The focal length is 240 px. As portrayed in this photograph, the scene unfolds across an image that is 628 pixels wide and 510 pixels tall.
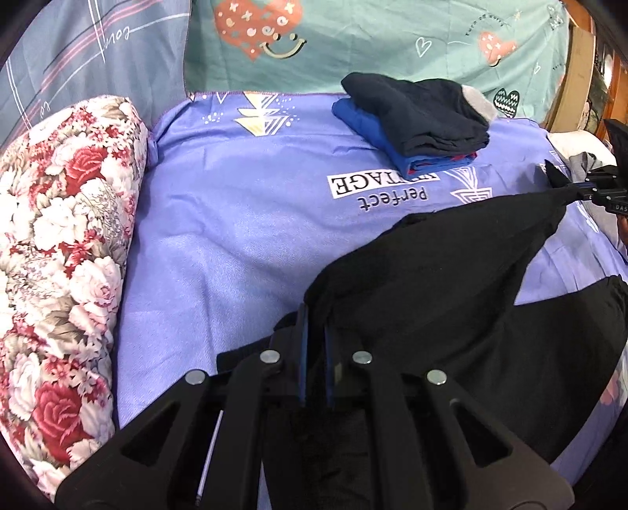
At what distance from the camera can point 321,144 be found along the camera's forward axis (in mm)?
347

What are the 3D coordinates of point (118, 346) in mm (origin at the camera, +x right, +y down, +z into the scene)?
(-217, 107, 188)

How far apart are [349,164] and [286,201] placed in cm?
10.9

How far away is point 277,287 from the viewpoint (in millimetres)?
238

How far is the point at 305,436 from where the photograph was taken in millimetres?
143

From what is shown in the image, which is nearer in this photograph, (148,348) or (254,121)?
(148,348)

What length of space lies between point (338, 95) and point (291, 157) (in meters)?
0.216

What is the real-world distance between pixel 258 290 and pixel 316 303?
146mm

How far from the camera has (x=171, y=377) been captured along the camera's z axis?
0.184m

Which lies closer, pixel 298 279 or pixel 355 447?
pixel 355 447

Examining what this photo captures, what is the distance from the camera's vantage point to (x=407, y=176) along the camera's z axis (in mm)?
311

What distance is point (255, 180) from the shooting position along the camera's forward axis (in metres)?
0.303

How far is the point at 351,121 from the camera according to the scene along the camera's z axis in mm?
363

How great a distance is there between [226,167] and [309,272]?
196 millimetres

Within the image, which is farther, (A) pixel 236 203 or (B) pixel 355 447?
(A) pixel 236 203

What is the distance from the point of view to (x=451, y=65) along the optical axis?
0.367m

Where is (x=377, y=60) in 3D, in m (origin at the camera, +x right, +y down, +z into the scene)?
(0.129, -0.385, 0.365)

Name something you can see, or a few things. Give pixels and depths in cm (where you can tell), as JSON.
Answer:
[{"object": "grey garment", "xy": [585, 161]}, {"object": "floral bolster", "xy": [59, 235]}, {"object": "purple bed sheet", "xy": [235, 219], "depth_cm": 27.5}, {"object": "black pants", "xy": [451, 274]}]
